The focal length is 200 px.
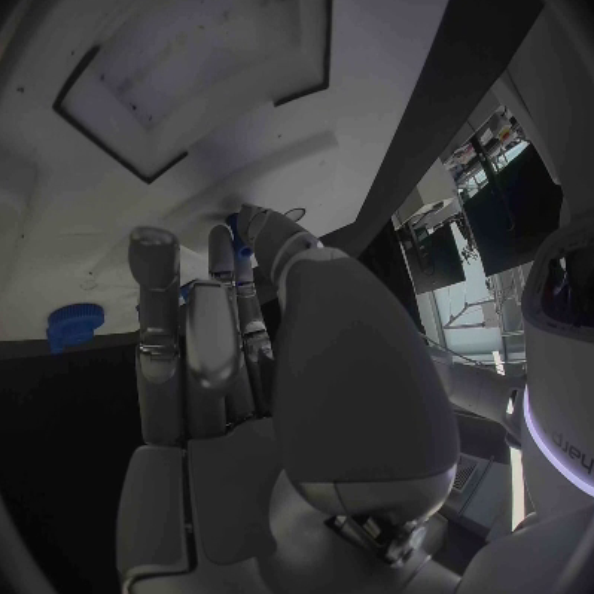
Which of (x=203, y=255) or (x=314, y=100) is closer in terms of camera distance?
(x=314, y=100)

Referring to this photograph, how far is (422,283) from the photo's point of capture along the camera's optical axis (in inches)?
62.93

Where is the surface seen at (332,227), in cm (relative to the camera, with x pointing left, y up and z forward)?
(-4.5, 7.1, 24.5)

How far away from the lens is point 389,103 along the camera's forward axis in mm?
86

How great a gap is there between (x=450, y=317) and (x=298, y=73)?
4.41 m

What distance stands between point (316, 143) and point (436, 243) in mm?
1702

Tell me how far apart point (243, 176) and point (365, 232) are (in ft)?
1.00

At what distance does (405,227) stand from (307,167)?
172.2cm

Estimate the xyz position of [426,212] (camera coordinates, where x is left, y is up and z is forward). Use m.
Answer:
(-1.055, 0.551, 1.382)

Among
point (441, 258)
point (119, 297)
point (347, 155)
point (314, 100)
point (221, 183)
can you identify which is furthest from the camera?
point (441, 258)

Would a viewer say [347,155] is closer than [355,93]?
No

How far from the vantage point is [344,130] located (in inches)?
3.82

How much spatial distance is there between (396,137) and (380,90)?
5.5cm

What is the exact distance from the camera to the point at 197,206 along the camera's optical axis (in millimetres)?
102

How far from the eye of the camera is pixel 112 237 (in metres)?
0.08

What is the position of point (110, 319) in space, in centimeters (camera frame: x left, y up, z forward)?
(23.1, -2.2, 18.2)

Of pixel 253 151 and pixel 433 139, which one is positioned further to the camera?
pixel 433 139

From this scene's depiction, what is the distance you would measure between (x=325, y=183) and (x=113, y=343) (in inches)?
16.85

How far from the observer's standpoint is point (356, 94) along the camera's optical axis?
0.249 ft

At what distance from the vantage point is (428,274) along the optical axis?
150.8cm

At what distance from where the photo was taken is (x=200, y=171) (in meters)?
0.08

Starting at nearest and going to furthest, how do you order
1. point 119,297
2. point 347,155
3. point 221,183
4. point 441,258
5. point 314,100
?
point 314,100, point 221,183, point 347,155, point 119,297, point 441,258

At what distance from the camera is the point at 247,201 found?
11.7cm
